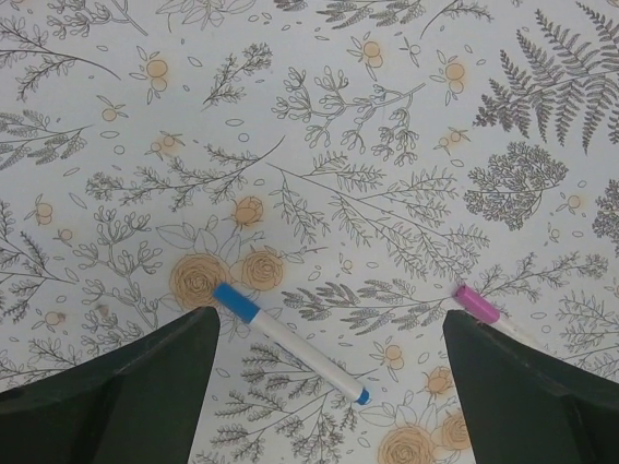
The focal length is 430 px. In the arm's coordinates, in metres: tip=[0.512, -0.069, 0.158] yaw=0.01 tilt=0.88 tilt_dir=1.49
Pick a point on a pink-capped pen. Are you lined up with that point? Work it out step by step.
Pink-capped pen: pixel (477, 306)
Spot straight below the gripper: (312, 292)
Error right in the picture ≈ 0.109 m
Error up in the picture ≈ -0.009 m
Picture right, in the arm's axes = (cos(yaw), sin(yaw)) = (cos(0.01), sin(0.01)) = (1.000, 0.010)
Picture up, in the arm's axes = (-sin(yaw), cos(yaw)) = (-0.010, 1.000)
Move = error right × picture right + error up × picture up = 0.109 × (1.000, 0.010) + (-0.009) × (-0.010, 1.000) = (0.109, -0.008) m
Target = tip + move = (0.512, -0.069) + (0.109, -0.008) = (0.621, -0.077) m
Length of the move = √(0.109² + (-0.008)²) = 0.109 m
Lined up (within 0.02 m)? 0.109 ≥ 0.02, so no
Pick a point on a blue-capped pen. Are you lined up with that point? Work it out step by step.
Blue-capped pen: pixel (227, 295)
Spot straight below the gripper: (312, 292)
Error right in the picture ≈ -0.054 m
Error up in the picture ≈ -0.001 m
Picture right, in the arm's axes = (cos(yaw), sin(yaw)) = (cos(0.01), sin(0.01)) = (1.000, 0.010)
Picture up, in the arm's axes = (-sin(yaw), cos(yaw)) = (-0.010, 1.000)
Move = error right × picture right + error up × picture up = -0.054 × (1.000, 0.010) + (-0.001) × (-0.010, 1.000) = (-0.054, -0.002) m
Target = tip + move = (0.512, -0.069) + (-0.054, -0.002) = (0.458, -0.071) m
Length of the move = √((-0.054)² + (-0.002)²) = 0.054 m
Lined up (within 0.02 m)? 0.054 ≥ 0.02, so no
